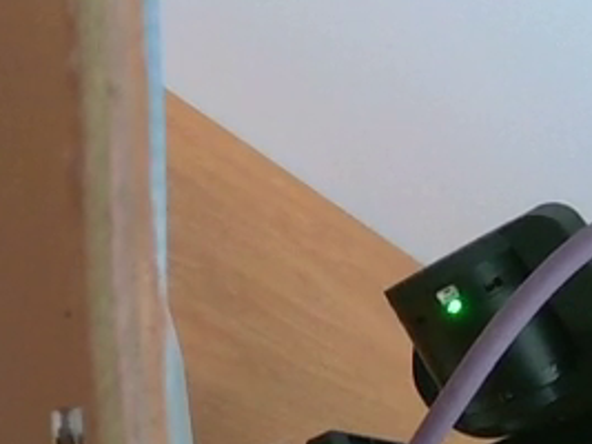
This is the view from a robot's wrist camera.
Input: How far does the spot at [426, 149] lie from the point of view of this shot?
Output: about 30.5 in
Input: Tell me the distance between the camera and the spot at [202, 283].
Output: about 22.2 in
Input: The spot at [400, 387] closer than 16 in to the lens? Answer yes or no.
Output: no
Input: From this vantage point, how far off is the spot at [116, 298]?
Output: about 2.7 in
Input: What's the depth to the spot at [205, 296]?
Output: about 21.9 in
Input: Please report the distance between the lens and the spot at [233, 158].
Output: about 27.3 in
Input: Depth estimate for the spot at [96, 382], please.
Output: about 2.6 in
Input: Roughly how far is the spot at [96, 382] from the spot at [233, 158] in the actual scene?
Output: about 24.8 in
